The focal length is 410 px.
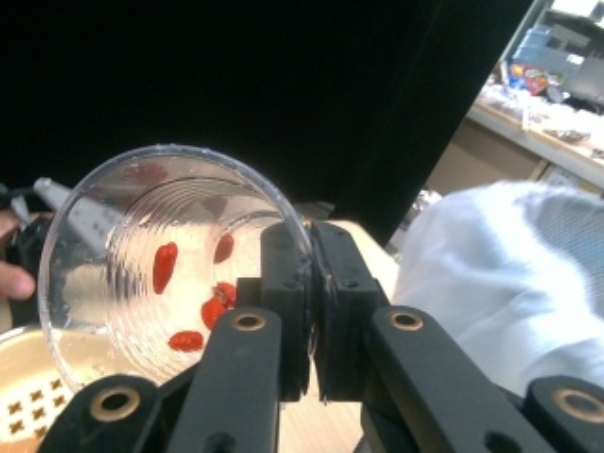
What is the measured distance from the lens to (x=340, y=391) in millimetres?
81

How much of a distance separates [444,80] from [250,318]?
4.323ft

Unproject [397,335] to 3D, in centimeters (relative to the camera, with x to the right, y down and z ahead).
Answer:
(1.5, 1.8, 6.8)

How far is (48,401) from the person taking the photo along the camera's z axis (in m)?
0.209

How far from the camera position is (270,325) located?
69 millimetres

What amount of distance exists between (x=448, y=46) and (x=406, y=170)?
0.391 metres

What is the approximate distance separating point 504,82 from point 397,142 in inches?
27.75

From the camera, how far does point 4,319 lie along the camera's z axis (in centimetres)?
34.8

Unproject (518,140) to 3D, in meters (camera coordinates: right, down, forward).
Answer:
(0.764, -0.307, 1.534)

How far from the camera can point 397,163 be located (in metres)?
1.375

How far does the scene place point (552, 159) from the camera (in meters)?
1.445

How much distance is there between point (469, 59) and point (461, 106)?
0.141m

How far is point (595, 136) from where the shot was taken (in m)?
1.540

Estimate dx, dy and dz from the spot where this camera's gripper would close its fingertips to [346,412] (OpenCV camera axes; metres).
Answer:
(0.043, 0.170, 0.282)

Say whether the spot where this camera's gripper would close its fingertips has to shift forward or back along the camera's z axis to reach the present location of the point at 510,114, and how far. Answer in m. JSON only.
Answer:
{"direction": "forward", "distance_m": 1.488}

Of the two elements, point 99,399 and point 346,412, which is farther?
point 346,412

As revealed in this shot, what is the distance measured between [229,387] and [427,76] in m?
1.307

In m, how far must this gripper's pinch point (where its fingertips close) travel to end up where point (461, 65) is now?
1.289

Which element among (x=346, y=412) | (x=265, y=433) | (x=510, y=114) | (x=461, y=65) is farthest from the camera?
(x=510, y=114)

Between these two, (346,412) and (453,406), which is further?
(346,412)

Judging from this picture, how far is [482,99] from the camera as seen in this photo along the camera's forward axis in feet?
5.479

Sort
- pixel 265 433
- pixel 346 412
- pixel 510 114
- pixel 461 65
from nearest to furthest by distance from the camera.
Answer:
pixel 265 433 < pixel 346 412 < pixel 461 65 < pixel 510 114

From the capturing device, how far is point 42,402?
206 mm

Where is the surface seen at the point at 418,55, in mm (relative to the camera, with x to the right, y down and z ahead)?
(322, -481, 1184)

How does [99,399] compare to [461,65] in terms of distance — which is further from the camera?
[461,65]

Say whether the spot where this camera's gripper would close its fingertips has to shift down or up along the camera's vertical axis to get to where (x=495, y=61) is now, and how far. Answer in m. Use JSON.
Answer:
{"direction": "up", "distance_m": 0.486}

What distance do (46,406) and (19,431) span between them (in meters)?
0.017
